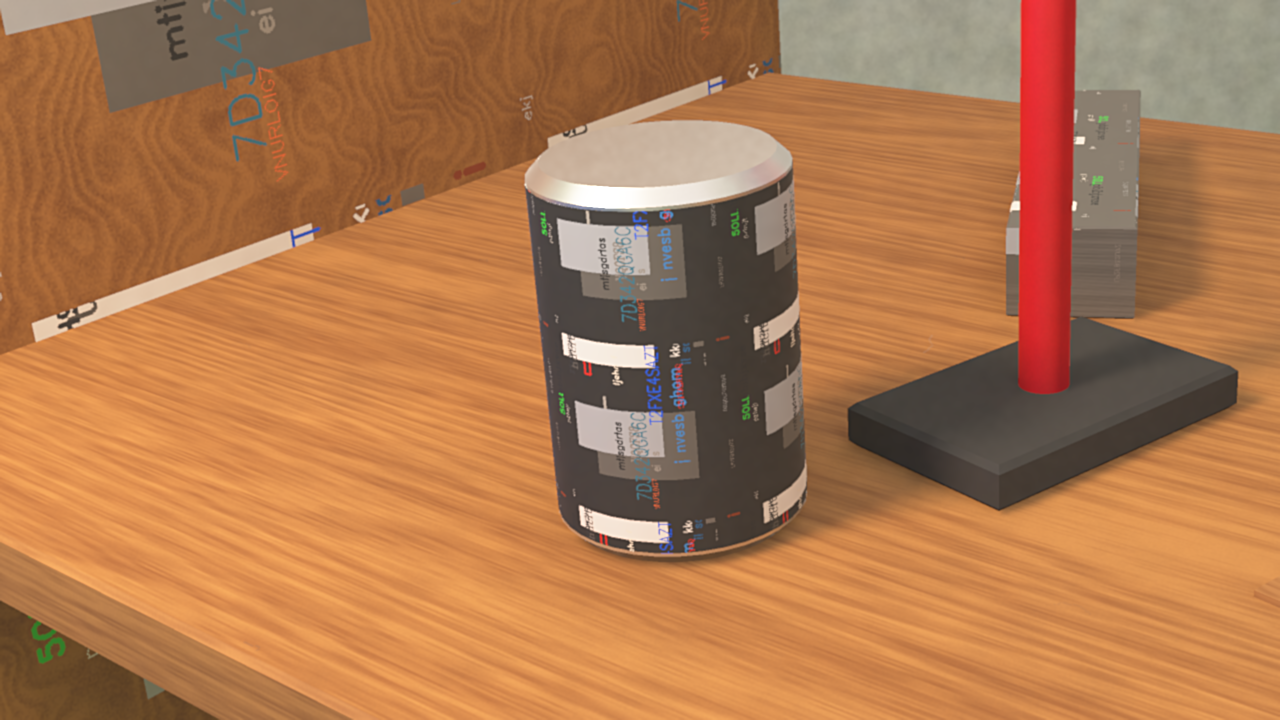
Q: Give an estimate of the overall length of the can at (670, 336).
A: about 125 mm
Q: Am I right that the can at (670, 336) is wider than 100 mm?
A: no
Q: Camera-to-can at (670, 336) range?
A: about 466 mm
